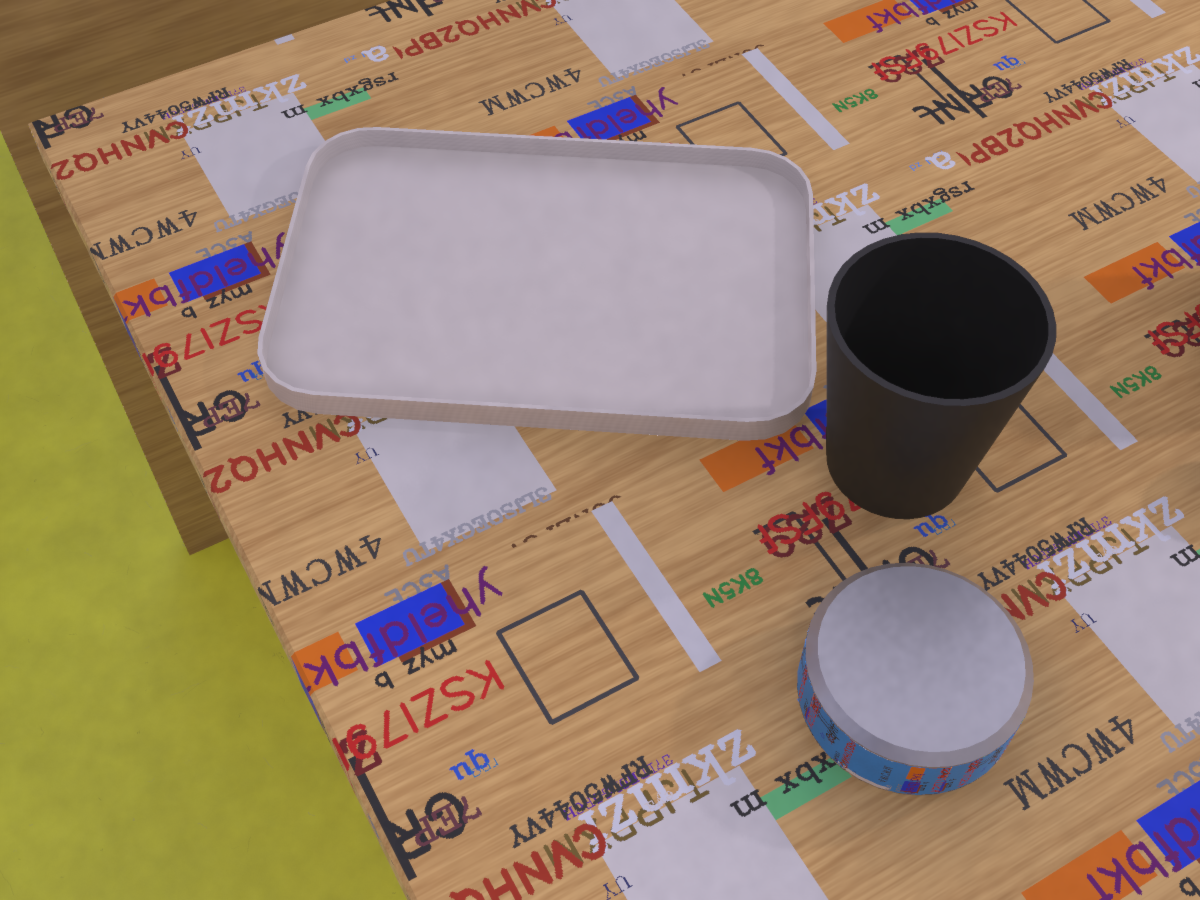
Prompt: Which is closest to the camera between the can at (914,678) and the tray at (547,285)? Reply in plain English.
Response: Pretty sure it's the can.

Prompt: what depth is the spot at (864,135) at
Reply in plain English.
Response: 74.2 cm, roughly.

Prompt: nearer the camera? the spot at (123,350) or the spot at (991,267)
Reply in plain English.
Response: That's the spot at (991,267).

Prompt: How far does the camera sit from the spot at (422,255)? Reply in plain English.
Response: 68.7 cm.

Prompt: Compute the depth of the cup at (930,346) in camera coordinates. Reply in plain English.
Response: Depth: 60.6 cm.

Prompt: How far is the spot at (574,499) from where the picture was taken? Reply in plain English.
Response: I'd estimate 60.9 cm.

